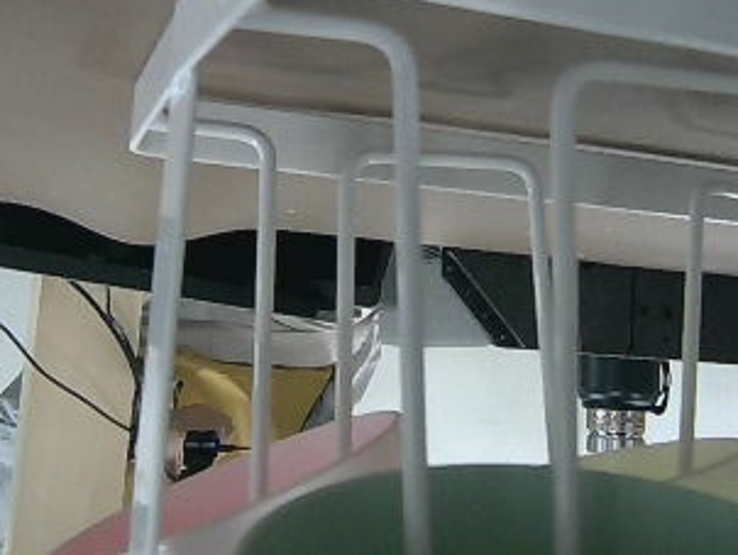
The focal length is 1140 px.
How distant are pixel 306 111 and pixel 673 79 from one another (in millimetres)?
113

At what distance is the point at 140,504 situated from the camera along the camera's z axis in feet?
0.586

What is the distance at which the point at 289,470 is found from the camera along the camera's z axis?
0.834 feet

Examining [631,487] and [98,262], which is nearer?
[631,487]

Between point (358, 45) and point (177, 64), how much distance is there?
0.127ft

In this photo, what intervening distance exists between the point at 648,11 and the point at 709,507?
72 mm

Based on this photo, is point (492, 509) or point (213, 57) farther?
point (213, 57)

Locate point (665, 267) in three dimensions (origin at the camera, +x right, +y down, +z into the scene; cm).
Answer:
(15.3, -0.5, 58.3)

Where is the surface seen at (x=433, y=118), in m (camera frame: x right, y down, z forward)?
(0.015, -0.037, 0.263)

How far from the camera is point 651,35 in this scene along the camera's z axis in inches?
5.52

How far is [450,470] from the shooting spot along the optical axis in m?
0.176

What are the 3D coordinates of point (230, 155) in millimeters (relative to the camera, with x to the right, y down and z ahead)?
(-31, -27, 252)

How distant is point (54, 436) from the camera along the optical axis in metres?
1.105

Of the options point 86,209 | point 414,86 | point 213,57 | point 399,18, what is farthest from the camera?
point 86,209

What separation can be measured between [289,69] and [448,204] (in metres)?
0.196

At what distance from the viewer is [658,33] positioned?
0.460ft

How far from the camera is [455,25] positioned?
186mm

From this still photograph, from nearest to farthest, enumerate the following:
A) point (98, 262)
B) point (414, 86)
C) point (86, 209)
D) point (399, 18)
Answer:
point (414, 86) → point (399, 18) → point (86, 209) → point (98, 262)

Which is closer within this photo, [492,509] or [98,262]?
[492,509]

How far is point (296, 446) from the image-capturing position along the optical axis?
265 mm

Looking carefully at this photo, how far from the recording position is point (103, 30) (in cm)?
20.8

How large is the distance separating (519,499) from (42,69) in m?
0.137

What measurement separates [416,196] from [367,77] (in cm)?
7.8
